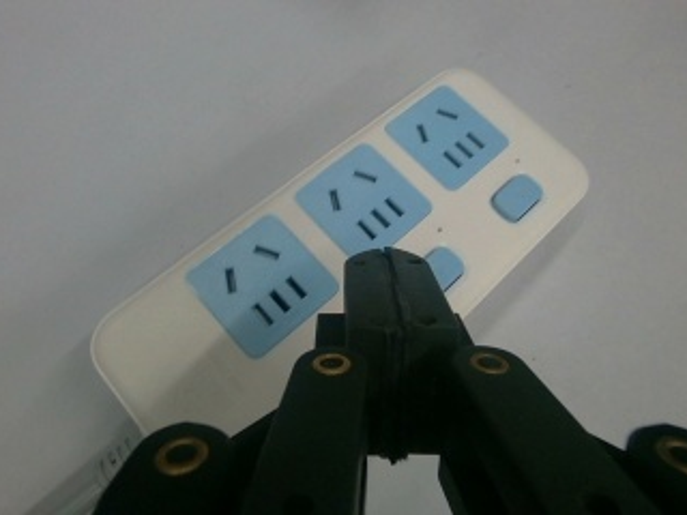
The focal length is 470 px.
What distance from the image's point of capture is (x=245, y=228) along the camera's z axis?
0.15m

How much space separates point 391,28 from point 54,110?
0.15 metres

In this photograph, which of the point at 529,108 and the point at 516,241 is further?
the point at 529,108

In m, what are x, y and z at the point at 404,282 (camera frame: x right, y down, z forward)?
(0.012, 0.005, 0.090)

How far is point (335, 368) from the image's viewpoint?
6.9cm

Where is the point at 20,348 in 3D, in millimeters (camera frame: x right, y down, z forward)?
(-109, 31, 155)

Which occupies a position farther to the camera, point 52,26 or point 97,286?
point 52,26

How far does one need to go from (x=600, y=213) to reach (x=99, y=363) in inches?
7.68

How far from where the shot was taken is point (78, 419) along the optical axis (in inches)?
5.87

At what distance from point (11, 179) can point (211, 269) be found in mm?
101

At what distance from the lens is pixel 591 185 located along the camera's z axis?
0.662ft

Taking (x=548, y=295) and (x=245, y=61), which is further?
(x=245, y=61)

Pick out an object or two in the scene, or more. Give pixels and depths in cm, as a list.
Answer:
- power strip [346,230]: 15.0 cm
- blue switch button [445,265]: 14.9 cm

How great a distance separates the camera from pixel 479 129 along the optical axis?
0.17 metres

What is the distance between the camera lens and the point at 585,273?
0.19m

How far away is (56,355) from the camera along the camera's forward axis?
15.6cm

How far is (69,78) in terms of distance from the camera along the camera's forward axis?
7.73 inches

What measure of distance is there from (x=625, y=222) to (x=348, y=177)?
124 millimetres
